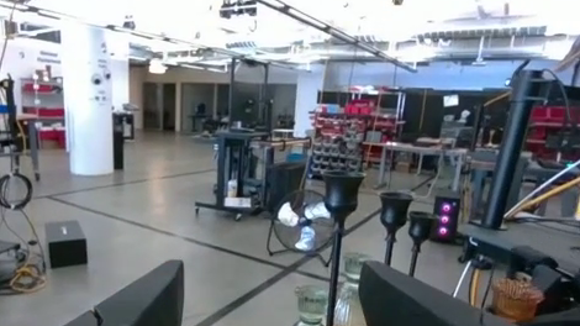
1. What's the range from the camera to the black holder located at 342,180? Answer in cm. No need to be exact.
29 centimetres
2. How far away is the amber ribbed holder located at 518,296 from the hand's fingertips? Answer in cm. No need to be exact.
34 centimetres
3. Give the lateral move that would center the gripper on the black holder located at 342,180. Answer in cm. No need to be exact.
right by 6 centimetres
